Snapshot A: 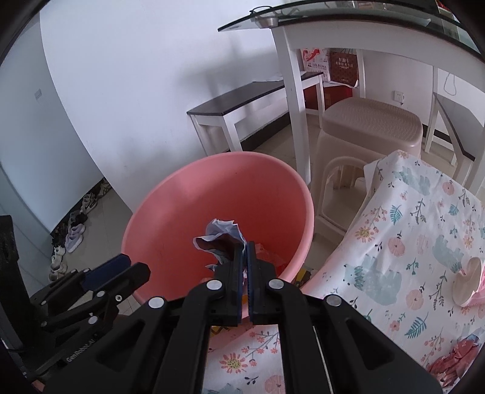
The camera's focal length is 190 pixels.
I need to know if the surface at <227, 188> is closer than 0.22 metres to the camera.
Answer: No
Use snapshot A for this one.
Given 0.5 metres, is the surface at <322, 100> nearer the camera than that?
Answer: No
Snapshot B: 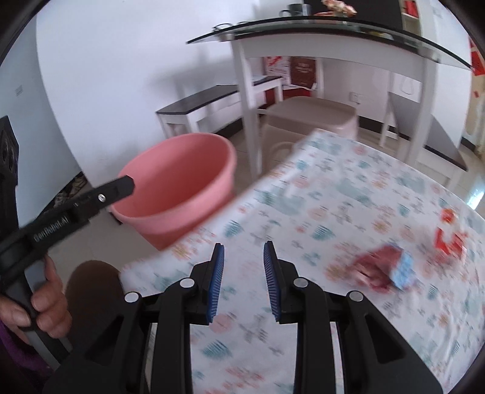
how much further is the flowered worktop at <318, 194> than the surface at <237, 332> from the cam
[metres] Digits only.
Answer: 0.106
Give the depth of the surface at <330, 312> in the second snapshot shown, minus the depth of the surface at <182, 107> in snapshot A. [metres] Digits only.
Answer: -0.763
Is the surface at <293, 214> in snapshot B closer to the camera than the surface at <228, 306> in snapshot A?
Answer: No
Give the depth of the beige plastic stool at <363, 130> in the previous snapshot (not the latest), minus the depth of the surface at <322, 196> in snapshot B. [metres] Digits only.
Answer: 0.082
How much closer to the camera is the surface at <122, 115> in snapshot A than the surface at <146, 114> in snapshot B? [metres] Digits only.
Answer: 0.209
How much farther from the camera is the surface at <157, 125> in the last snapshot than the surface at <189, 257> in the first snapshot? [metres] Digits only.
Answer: 0.633
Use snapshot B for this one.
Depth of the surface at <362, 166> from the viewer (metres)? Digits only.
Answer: 0.269
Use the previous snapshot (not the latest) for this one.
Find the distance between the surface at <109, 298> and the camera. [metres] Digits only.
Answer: 0.089
